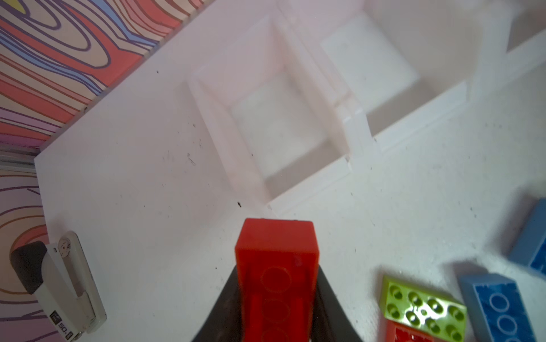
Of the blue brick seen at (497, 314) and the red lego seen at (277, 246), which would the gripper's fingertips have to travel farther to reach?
blue brick
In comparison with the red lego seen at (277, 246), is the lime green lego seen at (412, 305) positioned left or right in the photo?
right
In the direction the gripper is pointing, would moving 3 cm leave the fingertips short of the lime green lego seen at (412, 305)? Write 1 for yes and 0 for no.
1
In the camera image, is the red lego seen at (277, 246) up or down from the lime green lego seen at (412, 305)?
up
